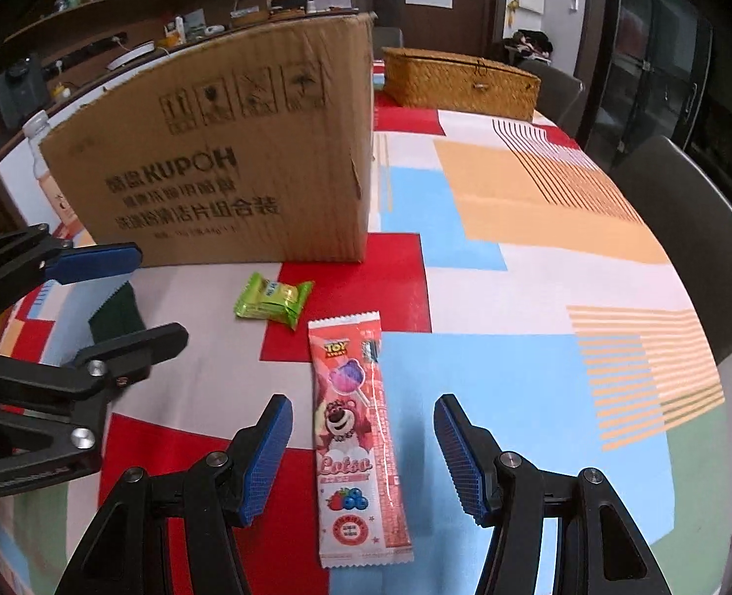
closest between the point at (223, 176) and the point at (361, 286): point at (223, 176)
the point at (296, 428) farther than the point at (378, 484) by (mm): 27
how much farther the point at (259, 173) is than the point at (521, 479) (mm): 78
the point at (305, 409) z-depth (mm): 142
